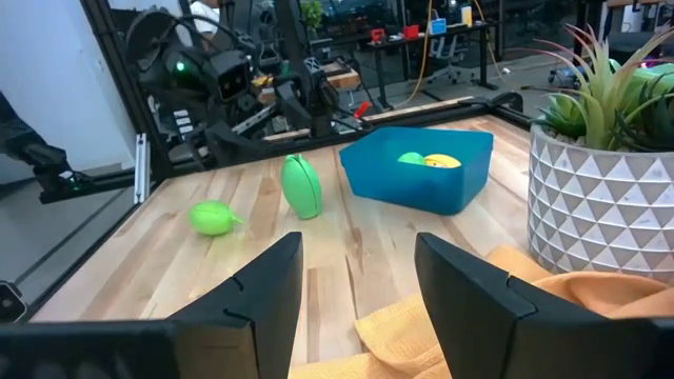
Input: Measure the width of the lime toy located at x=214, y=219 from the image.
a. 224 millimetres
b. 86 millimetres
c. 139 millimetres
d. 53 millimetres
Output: d
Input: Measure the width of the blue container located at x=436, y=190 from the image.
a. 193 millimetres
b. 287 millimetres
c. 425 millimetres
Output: a
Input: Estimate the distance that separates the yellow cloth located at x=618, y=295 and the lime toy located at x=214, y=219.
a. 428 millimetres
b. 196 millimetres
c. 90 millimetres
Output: a
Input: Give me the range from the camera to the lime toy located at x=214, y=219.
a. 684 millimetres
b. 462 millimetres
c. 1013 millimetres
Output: b
